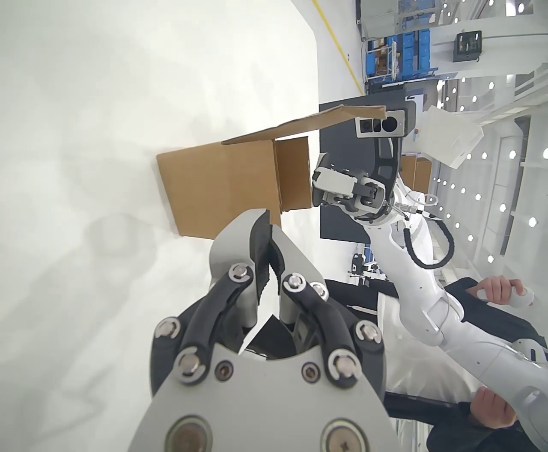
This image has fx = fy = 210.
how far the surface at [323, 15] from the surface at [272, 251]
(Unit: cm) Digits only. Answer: 364.5
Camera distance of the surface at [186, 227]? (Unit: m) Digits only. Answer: 0.198
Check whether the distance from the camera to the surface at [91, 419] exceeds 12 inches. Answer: No
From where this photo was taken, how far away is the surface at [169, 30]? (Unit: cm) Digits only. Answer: 17.7
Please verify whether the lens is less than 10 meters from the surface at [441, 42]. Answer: Yes
